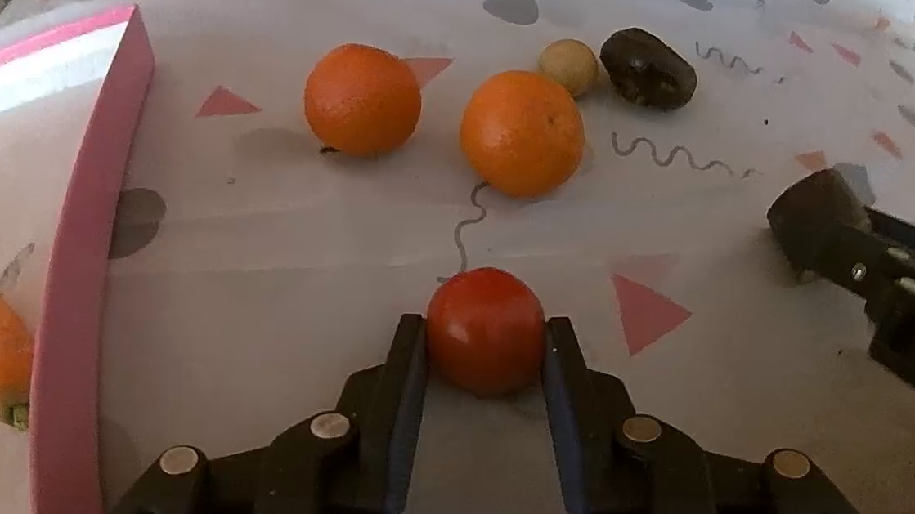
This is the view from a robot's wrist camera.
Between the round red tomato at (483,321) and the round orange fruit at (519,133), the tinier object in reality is the round red tomato.
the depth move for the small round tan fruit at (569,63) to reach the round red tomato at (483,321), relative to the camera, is closer
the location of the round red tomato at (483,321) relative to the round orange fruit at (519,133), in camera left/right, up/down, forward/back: 1.1 cm to the left, 4.6 cm down and 4.0 cm back
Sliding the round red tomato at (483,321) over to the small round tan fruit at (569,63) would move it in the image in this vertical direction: up.
